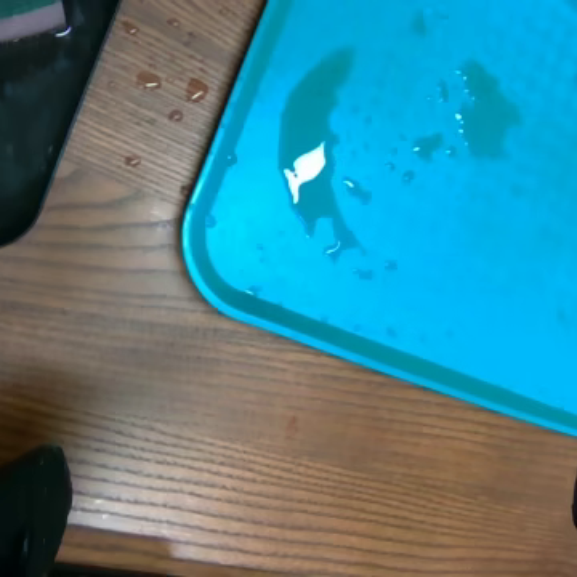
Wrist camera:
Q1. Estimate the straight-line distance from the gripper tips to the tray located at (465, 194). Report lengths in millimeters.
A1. 288 mm.

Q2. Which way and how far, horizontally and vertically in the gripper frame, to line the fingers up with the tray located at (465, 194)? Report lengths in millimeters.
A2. 96 mm to the right, 24 mm down.

